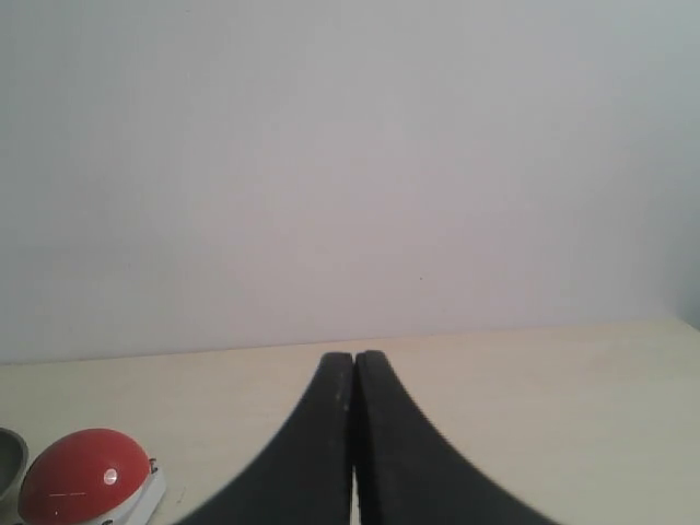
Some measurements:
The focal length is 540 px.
Operator: Determine whether the red button at 82,476 is positioned at a distance of less than 60 cm from the camera. Return a boolean.
Robot: True
Operator: Camera distance of the spot at pixel 340,66?
Robot: Roughly 53.4 cm.
Operator: What's the range from the camera to the spot at pixel 698,143?
Robot: Roughly 60.0 cm.
Operator: Give me the range from the camera to the spot at pixel 290,225.
Robot: Roughly 59.2 cm.
Operator: depth of the spot at pixel 553,469
Robot: Roughly 44.3 cm.
